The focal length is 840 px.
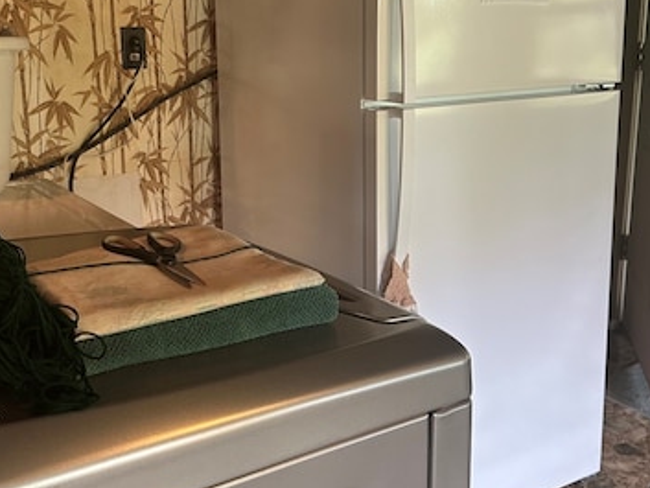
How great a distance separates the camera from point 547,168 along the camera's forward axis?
6.43 feet

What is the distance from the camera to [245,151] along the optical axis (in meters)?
2.19

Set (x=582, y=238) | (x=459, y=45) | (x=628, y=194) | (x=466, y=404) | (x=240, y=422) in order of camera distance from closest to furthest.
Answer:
(x=240, y=422)
(x=466, y=404)
(x=459, y=45)
(x=582, y=238)
(x=628, y=194)

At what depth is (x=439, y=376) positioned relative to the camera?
91cm

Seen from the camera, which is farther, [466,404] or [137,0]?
[137,0]

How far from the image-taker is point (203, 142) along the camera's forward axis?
2321mm

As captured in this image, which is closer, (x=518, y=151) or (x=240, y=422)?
(x=240, y=422)

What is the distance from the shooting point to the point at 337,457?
2.78ft

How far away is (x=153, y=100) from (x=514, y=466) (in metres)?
1.32

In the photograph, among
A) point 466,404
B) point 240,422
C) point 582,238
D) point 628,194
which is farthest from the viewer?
point 628,194

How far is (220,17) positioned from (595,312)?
1243 millimetres

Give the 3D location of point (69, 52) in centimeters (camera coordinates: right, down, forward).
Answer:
(-64, -48, 206)

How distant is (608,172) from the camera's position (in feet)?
6.84

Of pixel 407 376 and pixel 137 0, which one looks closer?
pixel 407 376

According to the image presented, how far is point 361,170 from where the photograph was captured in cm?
174

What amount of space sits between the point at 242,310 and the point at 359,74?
91 cm

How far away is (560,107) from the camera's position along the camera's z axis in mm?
1931

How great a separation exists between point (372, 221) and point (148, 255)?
30.8 inches

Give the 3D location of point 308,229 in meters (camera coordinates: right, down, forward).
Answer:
(-0.04, -0.04, 1.97)

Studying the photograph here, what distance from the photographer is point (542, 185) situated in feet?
6.44

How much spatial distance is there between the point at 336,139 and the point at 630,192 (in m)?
1.76

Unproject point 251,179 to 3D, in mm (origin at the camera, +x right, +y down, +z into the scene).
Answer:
(-193, -170, 2185)

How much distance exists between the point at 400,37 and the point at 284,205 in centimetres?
57
